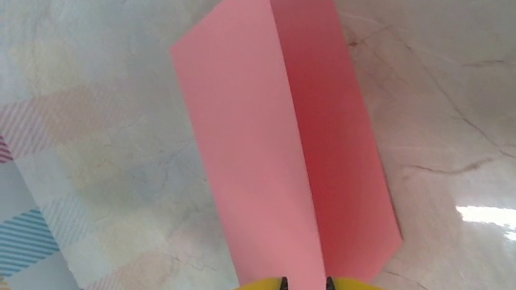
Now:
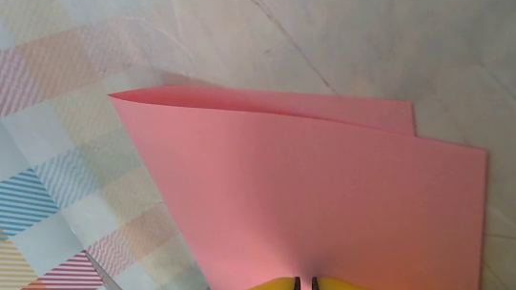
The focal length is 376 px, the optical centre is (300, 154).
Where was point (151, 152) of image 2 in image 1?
[192, 79]
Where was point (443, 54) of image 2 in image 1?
out of view
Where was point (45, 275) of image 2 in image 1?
out of view
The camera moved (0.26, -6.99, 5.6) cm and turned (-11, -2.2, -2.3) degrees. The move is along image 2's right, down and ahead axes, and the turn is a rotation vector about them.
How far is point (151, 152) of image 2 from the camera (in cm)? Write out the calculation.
In image 1: (192, 79)
Lens distortion: small
Without the rotation = (192, 79) rotated by (11, 2.2, 2.3) degrees = (206, -3)
Parallax in y = -3 − 152 = -155 px
Pixels from centre = -3 − 154 = -157 px
Depth = (focal length × move down − pixels from centre × move ahead) / parallax = (376 × (-6.99) − (-157) × 5.6) / (-155) = (-2628.24 − (-879.2)) / (-155) = -1749.04 / (-155) = 11.3 cm
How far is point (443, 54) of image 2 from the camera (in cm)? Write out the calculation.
In image 1: out of view, so can't triangulate
Estimated depth ≈ 4.4 cm
